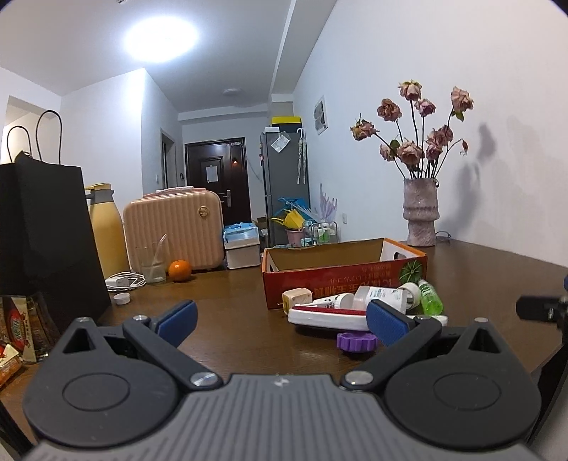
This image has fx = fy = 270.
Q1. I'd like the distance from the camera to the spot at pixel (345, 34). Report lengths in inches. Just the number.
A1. 60.5

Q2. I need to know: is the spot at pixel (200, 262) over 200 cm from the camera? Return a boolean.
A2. False

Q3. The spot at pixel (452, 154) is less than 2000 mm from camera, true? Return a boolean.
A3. True

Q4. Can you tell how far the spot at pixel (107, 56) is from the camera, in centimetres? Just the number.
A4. 189.5

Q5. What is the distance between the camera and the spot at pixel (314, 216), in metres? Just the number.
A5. 2.902

